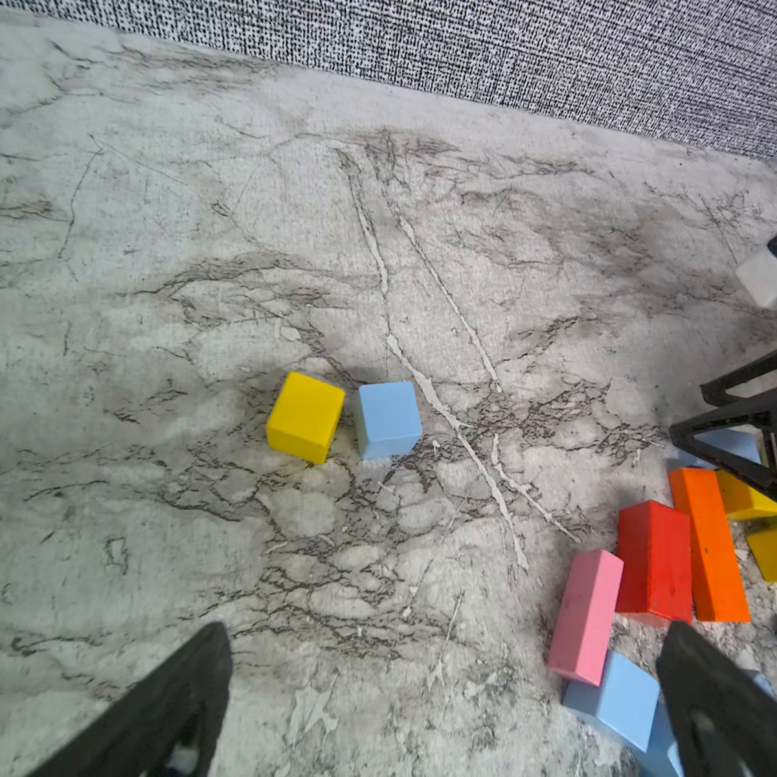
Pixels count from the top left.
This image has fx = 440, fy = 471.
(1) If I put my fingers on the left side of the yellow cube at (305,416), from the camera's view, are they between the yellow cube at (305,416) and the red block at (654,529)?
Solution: no
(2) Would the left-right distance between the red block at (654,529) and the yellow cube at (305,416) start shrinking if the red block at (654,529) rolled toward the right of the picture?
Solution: no
